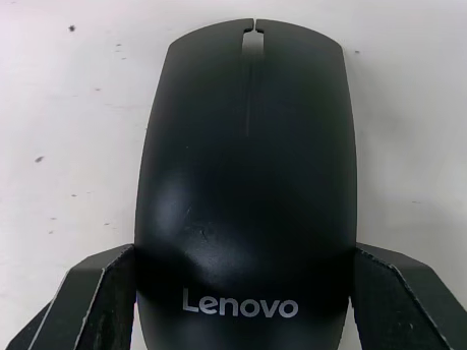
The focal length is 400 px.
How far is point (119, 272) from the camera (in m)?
0.09
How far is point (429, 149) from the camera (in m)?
0.12
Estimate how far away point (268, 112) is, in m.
0.10
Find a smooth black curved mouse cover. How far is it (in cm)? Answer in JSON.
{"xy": [246, 223], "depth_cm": 9.0}
